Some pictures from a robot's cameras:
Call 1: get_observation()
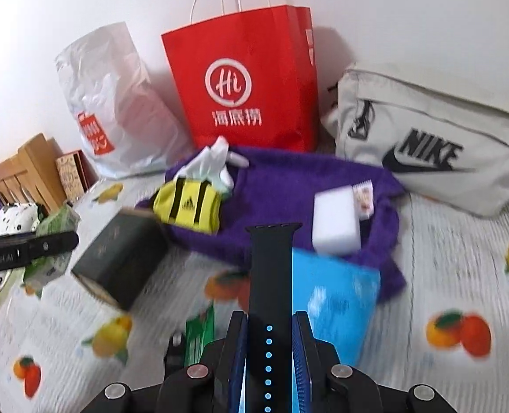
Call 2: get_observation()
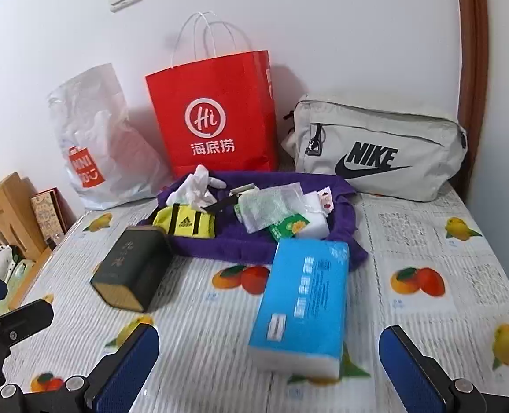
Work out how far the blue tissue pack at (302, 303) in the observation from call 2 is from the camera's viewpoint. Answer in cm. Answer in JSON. {"estimate_cm": 25.0}
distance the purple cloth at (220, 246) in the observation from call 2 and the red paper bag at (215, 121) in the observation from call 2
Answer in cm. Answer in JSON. {"estimate_cm": 26.2}
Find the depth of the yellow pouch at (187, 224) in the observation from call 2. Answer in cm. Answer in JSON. {"estimate_cm": 45.0}
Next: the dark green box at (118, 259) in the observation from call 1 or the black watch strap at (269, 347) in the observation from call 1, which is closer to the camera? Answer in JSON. {"estimate": "black watch strap"}
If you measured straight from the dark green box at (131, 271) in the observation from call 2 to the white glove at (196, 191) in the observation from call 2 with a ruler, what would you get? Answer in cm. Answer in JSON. {"estimate_cm": 21.1}
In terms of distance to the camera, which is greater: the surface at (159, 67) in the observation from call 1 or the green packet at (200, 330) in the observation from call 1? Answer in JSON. {"estimate": "surface at (159, 67) in the observation from call 1"}
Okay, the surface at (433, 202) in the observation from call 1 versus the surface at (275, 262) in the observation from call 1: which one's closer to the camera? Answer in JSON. {"estimate": "surface at (275, 262) in the observation from call 1"}
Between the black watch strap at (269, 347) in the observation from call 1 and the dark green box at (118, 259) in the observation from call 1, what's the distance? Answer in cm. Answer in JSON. {"estimate_cm": 23.7}
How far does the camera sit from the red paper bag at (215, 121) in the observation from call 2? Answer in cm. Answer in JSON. {"estimate_cm": 51.4}
